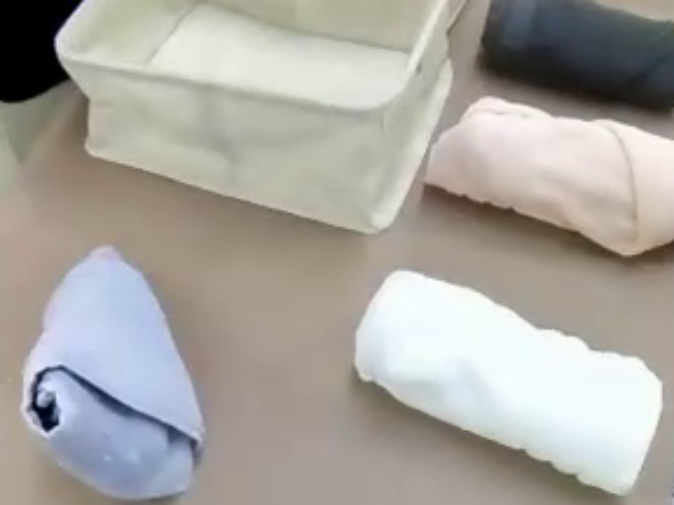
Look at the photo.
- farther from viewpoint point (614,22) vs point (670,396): point (614,22)
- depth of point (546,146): 0.634 meters
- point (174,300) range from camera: 0.649 meters
